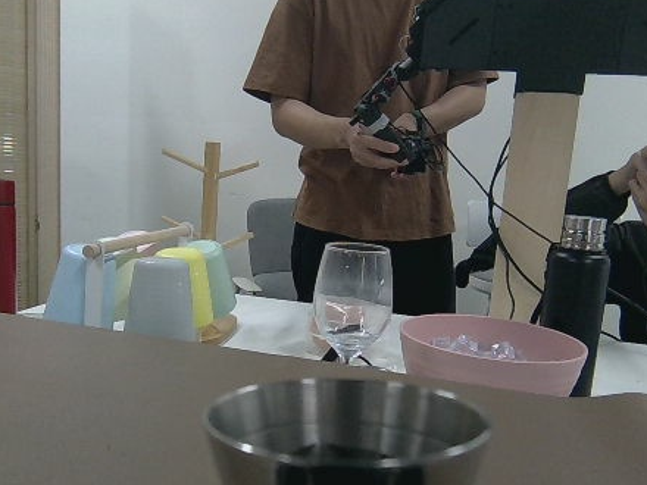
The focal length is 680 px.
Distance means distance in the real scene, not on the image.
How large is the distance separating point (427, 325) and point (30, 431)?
20.47 inches

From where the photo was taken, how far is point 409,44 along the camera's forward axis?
45.74 inches

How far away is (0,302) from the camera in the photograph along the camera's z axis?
2.702ft

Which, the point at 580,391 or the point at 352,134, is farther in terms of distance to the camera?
the point at 352,134

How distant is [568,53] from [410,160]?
0.376m

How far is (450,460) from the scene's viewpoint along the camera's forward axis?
134mm

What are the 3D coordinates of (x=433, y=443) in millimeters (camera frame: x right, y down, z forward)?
(27, 50, 169)

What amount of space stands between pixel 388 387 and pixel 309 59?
4.687 ft

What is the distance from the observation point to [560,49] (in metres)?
1.084

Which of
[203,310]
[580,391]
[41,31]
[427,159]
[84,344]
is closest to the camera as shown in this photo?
[84,344]

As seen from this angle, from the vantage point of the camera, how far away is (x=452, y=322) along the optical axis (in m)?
0.836

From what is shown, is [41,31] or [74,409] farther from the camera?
[41,31]

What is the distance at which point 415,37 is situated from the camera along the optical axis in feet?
3.764

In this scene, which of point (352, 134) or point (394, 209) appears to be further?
point (394, 209)

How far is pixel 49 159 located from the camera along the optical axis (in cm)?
201.0

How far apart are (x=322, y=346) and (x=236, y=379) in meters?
0.465

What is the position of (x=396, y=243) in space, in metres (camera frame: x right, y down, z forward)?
(0.164, 0.003, 1.567)

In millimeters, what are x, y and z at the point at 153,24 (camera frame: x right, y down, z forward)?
(-643, -824, 2614)

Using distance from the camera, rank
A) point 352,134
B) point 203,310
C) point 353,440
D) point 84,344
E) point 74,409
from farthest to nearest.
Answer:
1. point 352,134
2. point 203,310
3. point 84,344
4. point 74,409
5. point 353,440

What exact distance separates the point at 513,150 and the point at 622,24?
231mm

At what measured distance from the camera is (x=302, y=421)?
16.9cm

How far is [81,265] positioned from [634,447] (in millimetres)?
532

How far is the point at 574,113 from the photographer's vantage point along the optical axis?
1.095 meters
